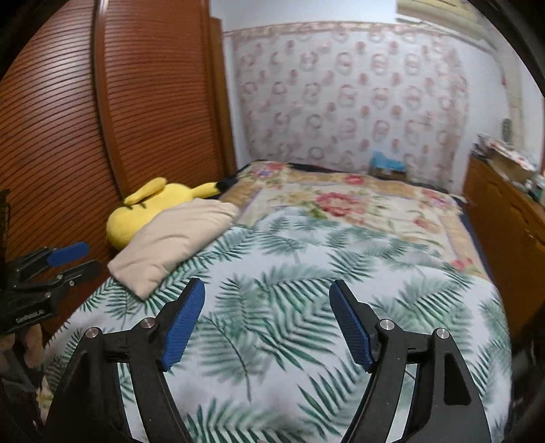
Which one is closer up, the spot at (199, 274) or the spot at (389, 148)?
The spot at (199, 274).

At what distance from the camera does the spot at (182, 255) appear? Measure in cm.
33.2cm.

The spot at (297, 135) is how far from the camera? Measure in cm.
191.0cm.

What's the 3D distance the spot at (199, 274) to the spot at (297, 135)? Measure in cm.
189.9cm.

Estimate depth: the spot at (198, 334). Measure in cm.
23.1cm.

